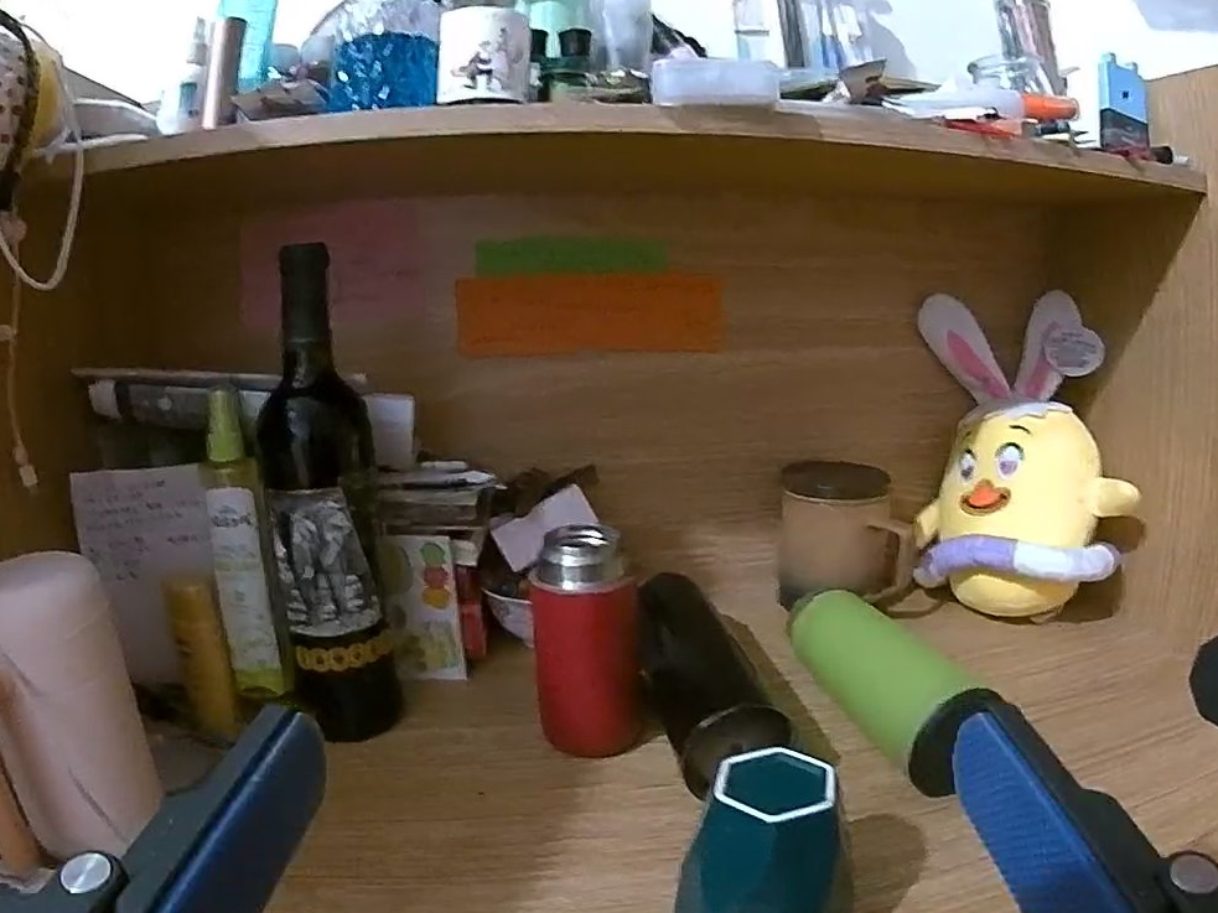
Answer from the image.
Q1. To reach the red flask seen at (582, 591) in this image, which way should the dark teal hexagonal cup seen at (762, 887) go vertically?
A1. up

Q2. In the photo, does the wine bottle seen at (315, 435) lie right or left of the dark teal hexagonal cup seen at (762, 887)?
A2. left

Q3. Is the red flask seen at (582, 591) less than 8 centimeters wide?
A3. Yes.

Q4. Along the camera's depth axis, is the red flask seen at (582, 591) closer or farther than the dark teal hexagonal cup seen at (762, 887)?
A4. farther

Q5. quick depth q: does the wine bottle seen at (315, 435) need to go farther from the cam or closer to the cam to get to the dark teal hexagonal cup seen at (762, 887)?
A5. closer

